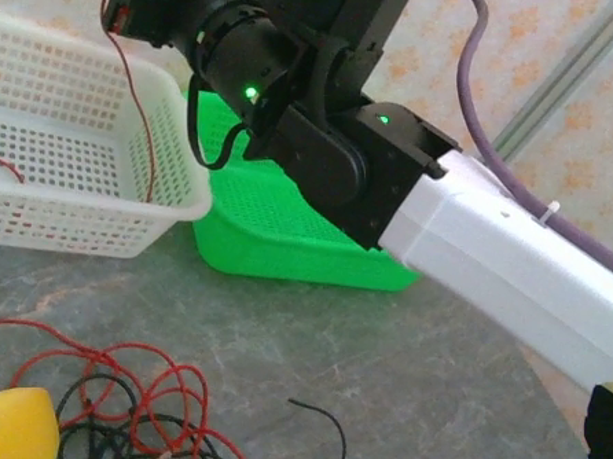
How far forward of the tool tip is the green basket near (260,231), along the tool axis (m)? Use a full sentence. The approach depth from the fingertips to the green basket near (260,231) is about 0.391 m.
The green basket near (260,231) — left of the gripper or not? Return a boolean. true
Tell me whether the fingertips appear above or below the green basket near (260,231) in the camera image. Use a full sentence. The fingertips appear below the green basket near (260,231) in the camera image.
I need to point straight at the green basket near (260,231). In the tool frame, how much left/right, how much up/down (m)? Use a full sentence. The sideways and vertical offset from the gripper's axis to the green basket near (260,231) is 0.056 m left and 0.171 m down.
